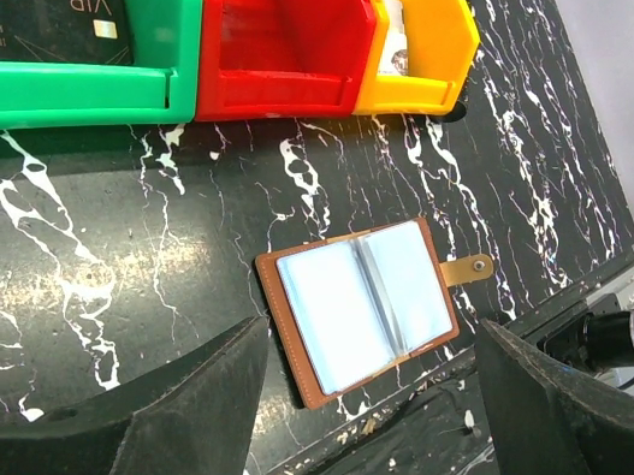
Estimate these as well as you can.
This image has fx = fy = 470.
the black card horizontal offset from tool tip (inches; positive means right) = -6.6
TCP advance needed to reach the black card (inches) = 6.9
